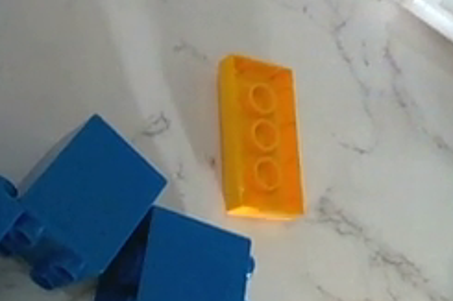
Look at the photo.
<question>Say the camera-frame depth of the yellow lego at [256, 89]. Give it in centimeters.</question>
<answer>29.4 centimeters</answer>
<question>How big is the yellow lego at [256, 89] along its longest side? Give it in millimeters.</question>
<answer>65 millimeters</answer>
